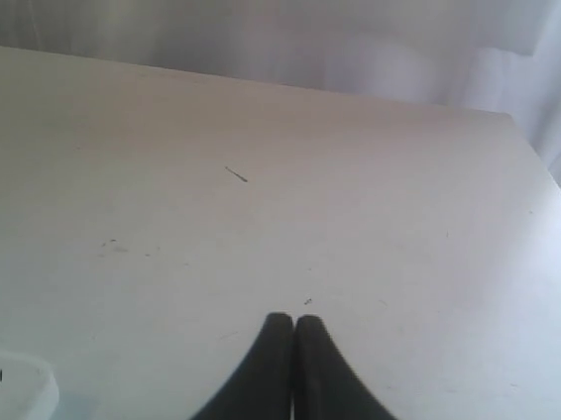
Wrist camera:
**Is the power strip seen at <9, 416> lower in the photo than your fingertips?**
Yes.

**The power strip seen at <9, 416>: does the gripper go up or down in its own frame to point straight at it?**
Down.

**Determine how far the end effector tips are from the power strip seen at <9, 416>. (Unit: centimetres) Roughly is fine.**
19 cm.

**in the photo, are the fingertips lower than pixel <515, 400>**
No.

